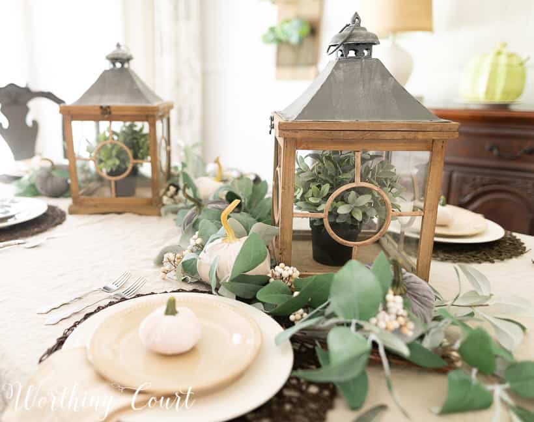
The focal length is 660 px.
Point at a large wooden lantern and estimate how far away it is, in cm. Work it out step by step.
Pixel: (357, 165)
Edge pixels: (353, 257), (359, 17)
Size in pixels = sqrt((359 - 353)^2 + (257 - 17)^2) = 240 px
True size ≈ 37.8 cm
Depth = focal length * true size / size in pixels = 660 * 37.8 / 240 = 103.9 cm
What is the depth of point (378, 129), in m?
1.014
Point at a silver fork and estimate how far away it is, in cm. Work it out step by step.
Pixel: (117, 295)
Edge pixels: (45, 323), (146, 281)
Size in pixels = sqrt((146 - 45)^2 + (323 - 281)^2) = 109 px
True size ≈ 17.6 cm
Depth = focal length * true size / size in pixels = 660 * 17.6 / 109 = 106.6 cm
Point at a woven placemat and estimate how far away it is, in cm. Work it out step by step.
Pixel: (480, 251)
Edge pixels: (432, 254), (525, 247)
Size in pixels = sqrt((525 - 432)^2 + (254 - 247)^2) = 93 px
True size ≈ 18.7 cm
Depth = focal length * true size / size in pixels = 660 * 18.7 / 93 = 132.7 cm
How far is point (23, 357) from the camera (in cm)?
89.7
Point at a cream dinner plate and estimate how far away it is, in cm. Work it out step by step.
Pixel: (180, 369)
Edge pixels: (88, 355), (260, 342)
Size in pixels = sqrt((260 - 88)^2 + (355 - 342)^2) = 172 px
True size ≈ 22.3 cm
Depth = focal length * true size / size in pixels = 660 * 22.3 / 172 = 85.6 cm
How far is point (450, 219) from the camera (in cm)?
140.0
